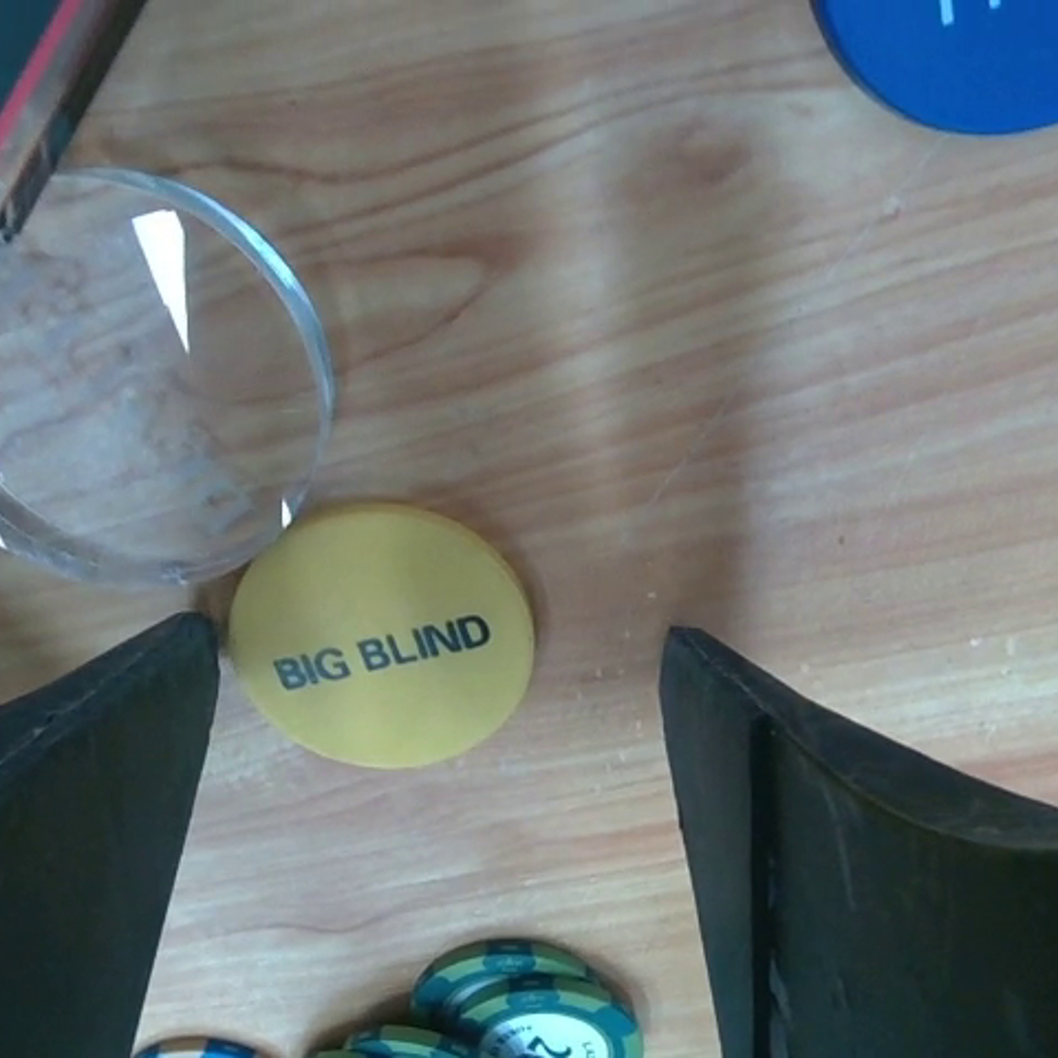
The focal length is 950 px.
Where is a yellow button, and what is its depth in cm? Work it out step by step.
Position in the image: (380, 622)
Endpoints: (230, 637), (534, 637)
Size in the image = 534 − 230 = 304 px
True size ≈ 4.8 cm
Distance = focal length × true size / size in the image = 950 × 4.8 / 304 = 15.0 cm
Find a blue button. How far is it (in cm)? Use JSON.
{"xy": [990, 67], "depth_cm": 11.0}
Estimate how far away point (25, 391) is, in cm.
13.0
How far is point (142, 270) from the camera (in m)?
0.12
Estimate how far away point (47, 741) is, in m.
0.09
